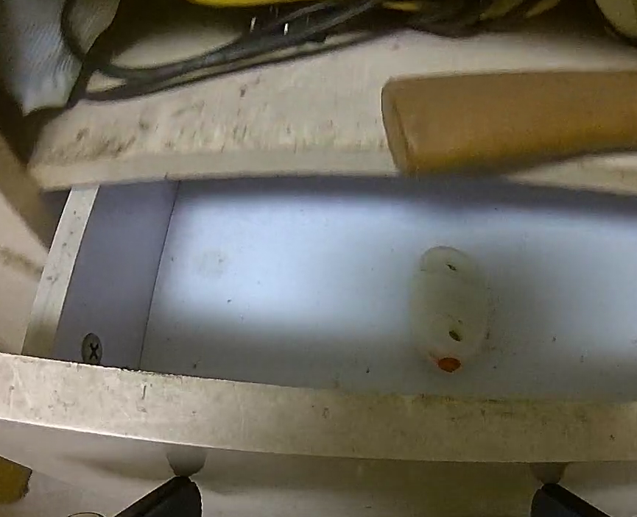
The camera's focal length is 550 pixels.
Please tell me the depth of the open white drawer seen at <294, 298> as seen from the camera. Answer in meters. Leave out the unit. 0.228
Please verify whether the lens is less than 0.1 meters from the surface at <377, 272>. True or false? false
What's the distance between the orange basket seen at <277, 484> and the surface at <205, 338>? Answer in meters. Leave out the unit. not found
